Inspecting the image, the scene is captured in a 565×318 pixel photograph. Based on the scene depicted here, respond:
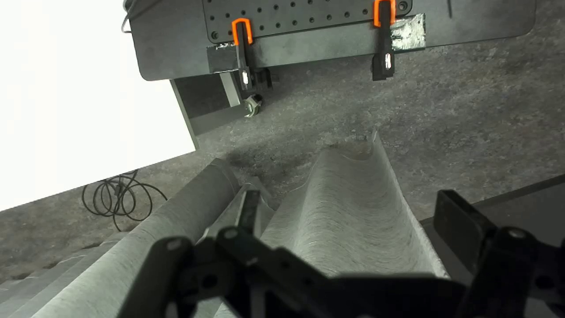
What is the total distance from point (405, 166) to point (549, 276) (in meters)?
1.470

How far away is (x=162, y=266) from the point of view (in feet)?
0.320

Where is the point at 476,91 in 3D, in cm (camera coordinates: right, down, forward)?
(80.3, -28.5, 135.1)

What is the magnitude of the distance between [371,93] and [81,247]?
2173mm

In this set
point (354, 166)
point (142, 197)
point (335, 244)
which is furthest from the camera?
point (142, 197)

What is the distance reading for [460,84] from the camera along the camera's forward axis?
135.7 cm

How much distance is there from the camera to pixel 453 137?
1.423 metres

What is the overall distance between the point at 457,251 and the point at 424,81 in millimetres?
1402

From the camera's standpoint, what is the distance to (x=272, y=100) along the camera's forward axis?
1.573 meters

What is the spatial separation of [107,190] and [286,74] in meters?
1.389

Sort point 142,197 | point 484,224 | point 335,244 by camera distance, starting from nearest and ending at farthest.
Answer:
point 484,224, point 335,244, point 142,197

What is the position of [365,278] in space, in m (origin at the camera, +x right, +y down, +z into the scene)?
(0.024, 0.035, 0.095)

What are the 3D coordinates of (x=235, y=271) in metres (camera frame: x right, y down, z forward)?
(-0.017, 0.038, 0.111)

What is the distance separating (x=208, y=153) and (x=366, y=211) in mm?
1099

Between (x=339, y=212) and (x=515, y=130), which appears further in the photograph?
(x=515, y=130)

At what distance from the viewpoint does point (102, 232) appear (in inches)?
86.12

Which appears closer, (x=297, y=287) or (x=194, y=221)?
(x=297, y=287)

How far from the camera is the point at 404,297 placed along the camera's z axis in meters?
0.088

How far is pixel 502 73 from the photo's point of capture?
4.305ft

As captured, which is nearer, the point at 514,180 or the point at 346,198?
the point at 346,198

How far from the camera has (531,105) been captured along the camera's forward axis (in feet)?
4.350

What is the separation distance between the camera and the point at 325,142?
1.571m

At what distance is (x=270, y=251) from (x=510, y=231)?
0.286 feet
